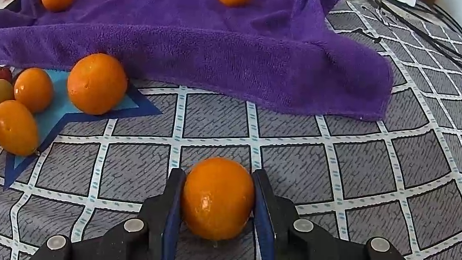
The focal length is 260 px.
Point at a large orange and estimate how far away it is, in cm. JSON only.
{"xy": [219, 193], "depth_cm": 9.7}
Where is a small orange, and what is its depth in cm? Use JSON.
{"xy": [98, 80], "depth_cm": 13.8}
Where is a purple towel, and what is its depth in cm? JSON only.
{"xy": [146, 7], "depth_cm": 22.7}
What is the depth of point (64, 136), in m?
0.141
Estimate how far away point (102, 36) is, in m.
0.152
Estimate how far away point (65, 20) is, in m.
0.220
